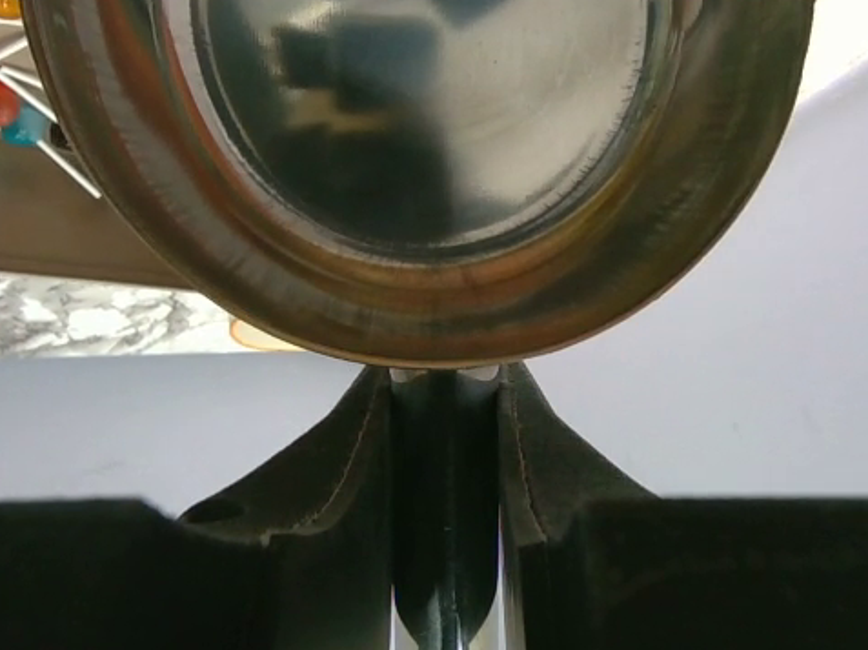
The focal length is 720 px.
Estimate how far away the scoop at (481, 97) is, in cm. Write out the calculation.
Real size ≈ 10.5 cm
Opposite edges: (51, 97), (794, 97)
Apparent size = 794 - 51 = 743 px
Distance = focal length · real size / apparent size = 720 · 10.5 / 743 = 10.2 cm
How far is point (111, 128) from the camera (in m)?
0.099
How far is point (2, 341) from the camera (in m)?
0.461
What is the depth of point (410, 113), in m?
0.107
